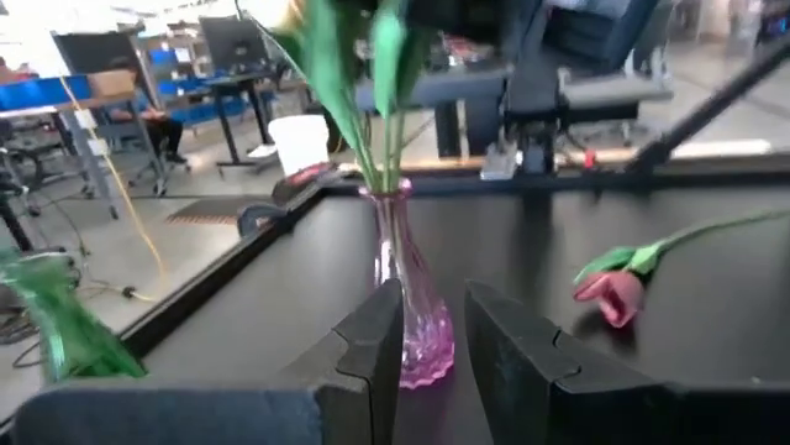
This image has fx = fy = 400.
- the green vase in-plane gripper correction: 23.8 centimetres left, then 12.7 centimetres down.
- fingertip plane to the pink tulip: 18.5 centimetres.
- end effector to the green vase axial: 14.0 centimetres.
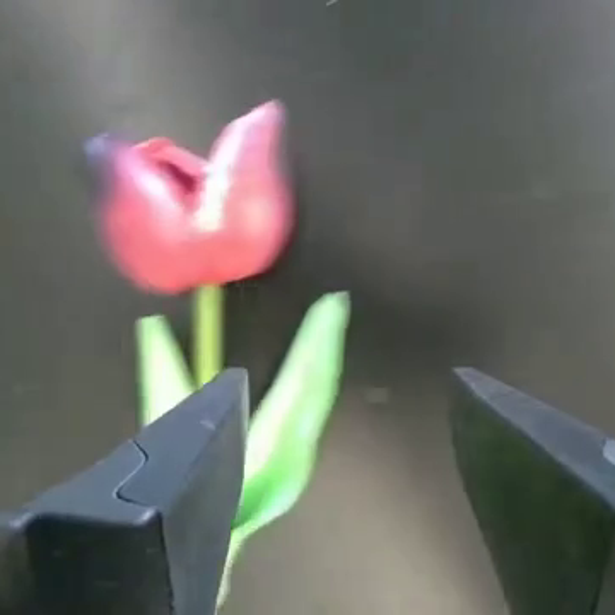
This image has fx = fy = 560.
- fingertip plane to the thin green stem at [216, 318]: 5.3 centimetres.
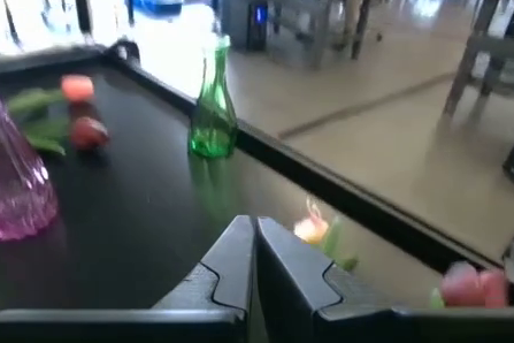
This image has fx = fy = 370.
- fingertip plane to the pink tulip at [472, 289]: 10.3 centimetres.
